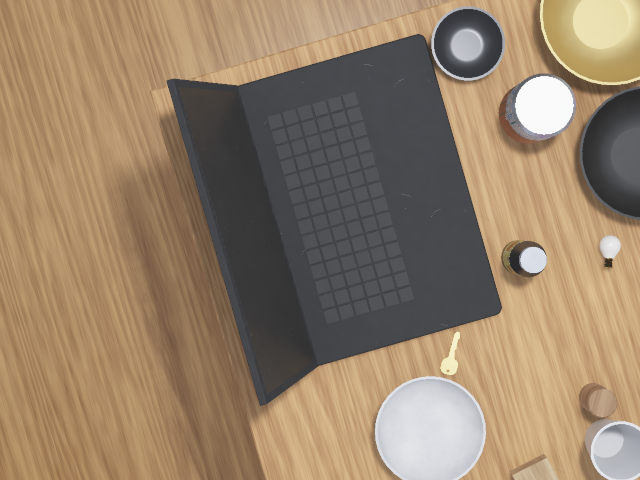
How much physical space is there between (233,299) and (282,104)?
0.311 m

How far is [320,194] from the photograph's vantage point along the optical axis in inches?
59.82

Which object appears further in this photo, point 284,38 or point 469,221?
point 284,38

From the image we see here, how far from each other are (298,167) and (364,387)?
0.283 m

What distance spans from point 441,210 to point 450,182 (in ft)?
0.118

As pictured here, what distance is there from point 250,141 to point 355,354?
0.289 m

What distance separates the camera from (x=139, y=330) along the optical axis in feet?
7.816

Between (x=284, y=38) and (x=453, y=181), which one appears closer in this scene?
(x=453, y=181)

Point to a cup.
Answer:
(614, 448)

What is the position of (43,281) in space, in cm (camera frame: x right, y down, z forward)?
(-52.9, 7.9, 238.1)

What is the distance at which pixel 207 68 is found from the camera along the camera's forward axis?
237.5cm

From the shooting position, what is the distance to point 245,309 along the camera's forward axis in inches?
52.26

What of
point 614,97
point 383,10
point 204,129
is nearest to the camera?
point 204,129

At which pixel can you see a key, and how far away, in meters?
(450, 360), 1.531 meters

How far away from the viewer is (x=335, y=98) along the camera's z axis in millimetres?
1517

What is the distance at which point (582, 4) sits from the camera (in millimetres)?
1524

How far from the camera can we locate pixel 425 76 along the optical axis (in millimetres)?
1517

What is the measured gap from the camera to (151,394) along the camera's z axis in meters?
2.384

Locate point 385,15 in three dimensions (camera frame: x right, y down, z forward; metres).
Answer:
(0.125, -0.428, 2.373)
